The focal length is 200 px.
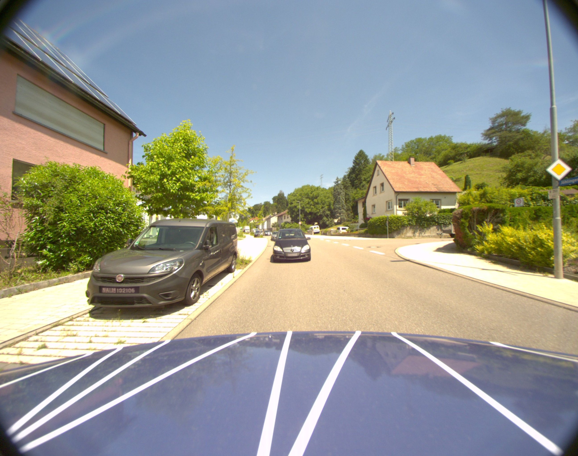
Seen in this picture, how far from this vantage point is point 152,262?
12.9ft

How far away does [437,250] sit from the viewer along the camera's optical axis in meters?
12.1

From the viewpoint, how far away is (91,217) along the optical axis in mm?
5887

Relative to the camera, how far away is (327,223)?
54.4m

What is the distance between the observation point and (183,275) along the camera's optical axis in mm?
3798

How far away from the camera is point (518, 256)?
7049 mm

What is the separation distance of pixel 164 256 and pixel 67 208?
13.1 feet

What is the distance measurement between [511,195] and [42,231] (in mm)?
35764

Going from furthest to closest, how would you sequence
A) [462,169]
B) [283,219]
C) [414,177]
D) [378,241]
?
[283,219], [462,169], [414,177], [378,241]

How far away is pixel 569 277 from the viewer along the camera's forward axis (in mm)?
5514

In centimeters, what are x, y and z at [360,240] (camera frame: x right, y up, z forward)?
(851, -121, 2445)

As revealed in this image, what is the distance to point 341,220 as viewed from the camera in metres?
53.0

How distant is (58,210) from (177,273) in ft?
15.2

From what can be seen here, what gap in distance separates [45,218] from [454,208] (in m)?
34.9

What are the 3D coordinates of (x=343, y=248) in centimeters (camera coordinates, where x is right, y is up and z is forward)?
(410, -142, 1556)

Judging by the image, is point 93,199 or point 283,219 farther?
point 283,219

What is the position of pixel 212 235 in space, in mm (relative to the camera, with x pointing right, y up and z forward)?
(-2054, -151, 5386)

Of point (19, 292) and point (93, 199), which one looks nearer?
point (19, 292)

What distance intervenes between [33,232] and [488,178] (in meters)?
59.8

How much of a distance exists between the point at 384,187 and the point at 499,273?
25.1m

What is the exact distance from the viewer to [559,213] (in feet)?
45.7

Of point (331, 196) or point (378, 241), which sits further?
point (331, 196)

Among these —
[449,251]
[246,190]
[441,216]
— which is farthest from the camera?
[441,216]
